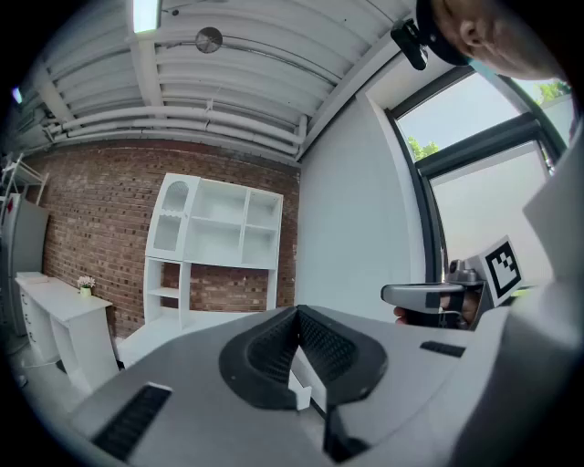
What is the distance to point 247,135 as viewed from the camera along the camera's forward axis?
1174 millimetres

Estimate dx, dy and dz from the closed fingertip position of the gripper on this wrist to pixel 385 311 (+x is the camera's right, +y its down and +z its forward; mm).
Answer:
(433, 326, 439)

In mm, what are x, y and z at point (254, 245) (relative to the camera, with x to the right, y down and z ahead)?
(-378, 112, 1244)

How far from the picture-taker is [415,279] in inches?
19.42

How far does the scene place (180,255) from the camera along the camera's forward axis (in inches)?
30.38

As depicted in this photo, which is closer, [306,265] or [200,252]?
[200,252]

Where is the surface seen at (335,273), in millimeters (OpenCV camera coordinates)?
(281, 275, 921)

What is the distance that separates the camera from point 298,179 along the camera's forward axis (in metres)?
1.69

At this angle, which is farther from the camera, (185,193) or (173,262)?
(185,193)

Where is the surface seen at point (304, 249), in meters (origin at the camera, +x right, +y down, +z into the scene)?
(0.093, 0.156, 1.354)

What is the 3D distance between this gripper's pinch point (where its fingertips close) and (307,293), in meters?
1.20

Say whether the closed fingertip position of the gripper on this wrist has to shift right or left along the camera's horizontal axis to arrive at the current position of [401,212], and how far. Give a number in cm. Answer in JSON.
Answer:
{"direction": "right", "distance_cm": 50.1}

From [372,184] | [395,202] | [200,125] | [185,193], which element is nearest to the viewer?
[395,202]

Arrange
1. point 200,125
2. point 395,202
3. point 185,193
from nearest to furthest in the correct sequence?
1. point 395,202
2. point 185,193
3. point 200,125

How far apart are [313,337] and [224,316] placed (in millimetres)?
1283

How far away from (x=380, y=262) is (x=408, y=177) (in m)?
0.53

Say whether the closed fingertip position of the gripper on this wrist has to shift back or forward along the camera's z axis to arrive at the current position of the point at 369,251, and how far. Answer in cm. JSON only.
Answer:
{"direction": "forward", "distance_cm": 59.5}

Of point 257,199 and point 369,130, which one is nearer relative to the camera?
point 369,130

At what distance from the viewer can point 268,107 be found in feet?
3.93

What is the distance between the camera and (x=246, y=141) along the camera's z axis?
128.8cm

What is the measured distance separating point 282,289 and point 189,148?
1.88 m

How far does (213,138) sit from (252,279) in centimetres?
152.3

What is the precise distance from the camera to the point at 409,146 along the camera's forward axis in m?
0.72

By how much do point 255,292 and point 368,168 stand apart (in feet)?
4.53

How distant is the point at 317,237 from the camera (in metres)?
1.18

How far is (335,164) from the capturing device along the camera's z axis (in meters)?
1.07

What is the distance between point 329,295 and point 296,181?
1.35 m
